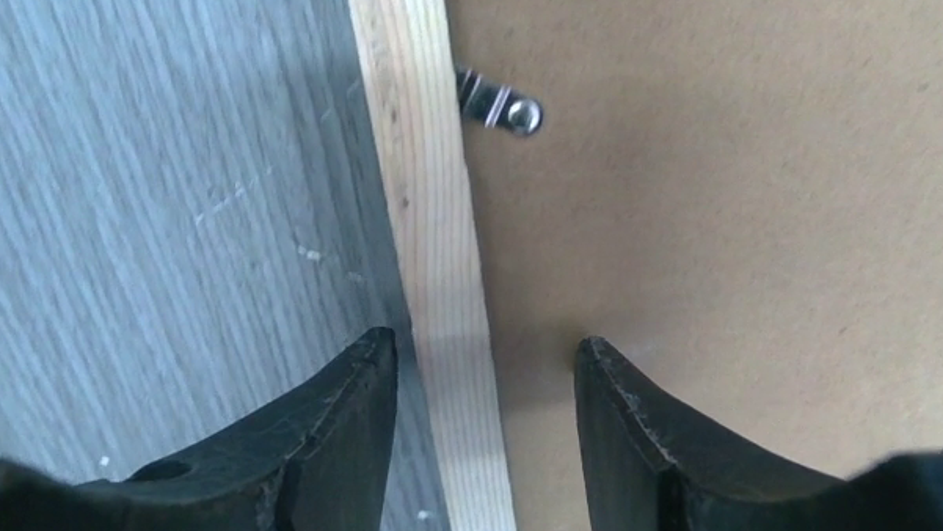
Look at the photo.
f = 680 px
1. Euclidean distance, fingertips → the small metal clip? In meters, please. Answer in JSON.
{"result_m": 0.052}
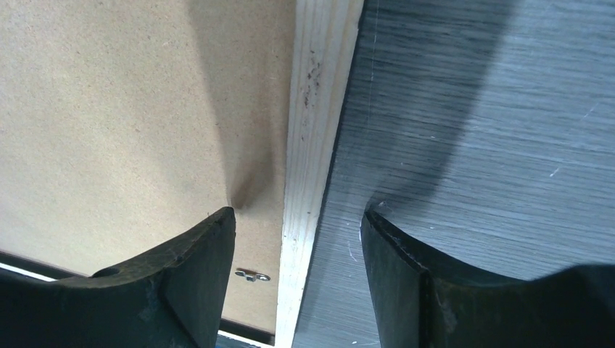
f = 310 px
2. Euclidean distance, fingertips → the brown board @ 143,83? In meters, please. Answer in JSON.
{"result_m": 0.084}
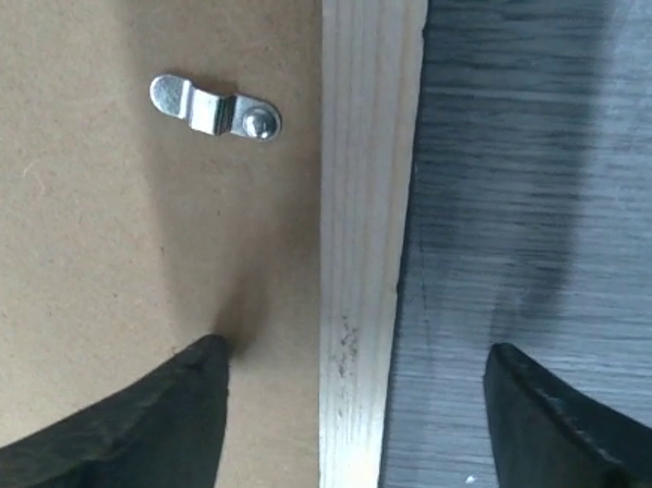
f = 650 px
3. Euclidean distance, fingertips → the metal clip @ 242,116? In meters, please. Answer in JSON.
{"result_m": 0.060}
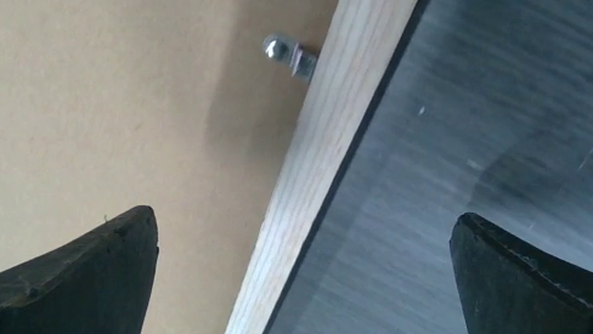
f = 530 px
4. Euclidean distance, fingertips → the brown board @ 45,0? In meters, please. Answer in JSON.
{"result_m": 0.102}
